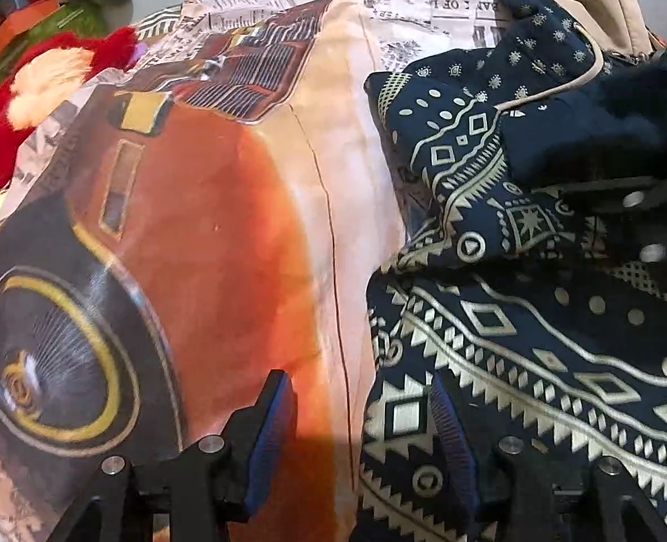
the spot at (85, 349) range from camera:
0.104 m
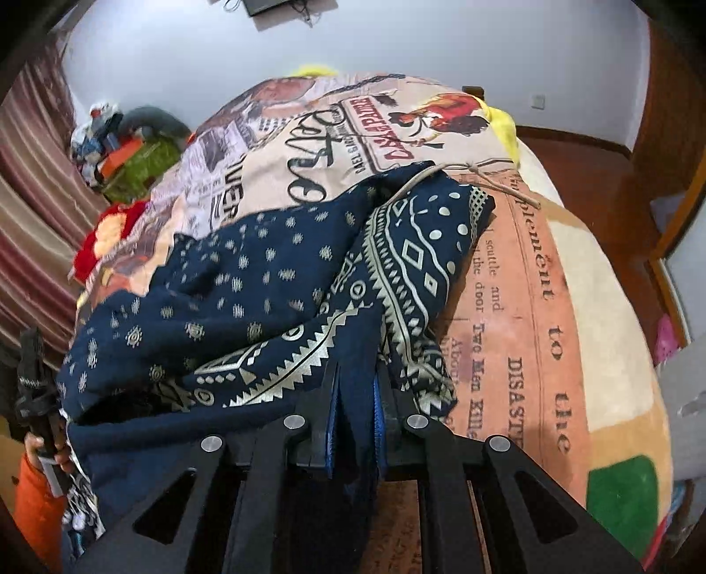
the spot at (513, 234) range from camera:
0.182 m
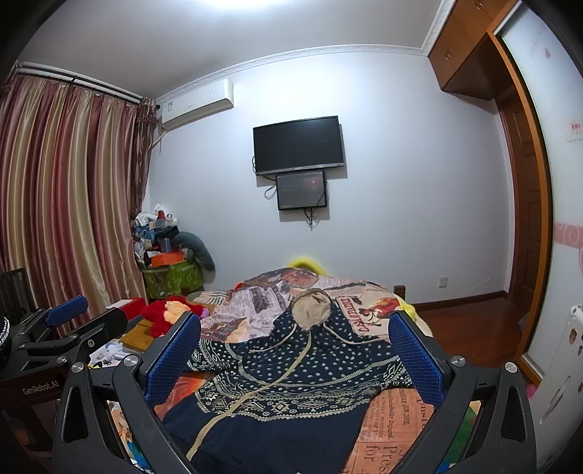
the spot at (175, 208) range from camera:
2.056 m
